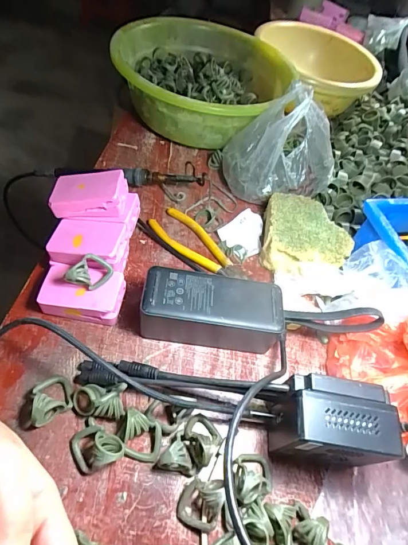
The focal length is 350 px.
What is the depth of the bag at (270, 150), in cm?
45.4
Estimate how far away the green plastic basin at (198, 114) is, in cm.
53.6
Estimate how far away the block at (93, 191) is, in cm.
36.0
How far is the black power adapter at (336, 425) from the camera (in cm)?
28.0
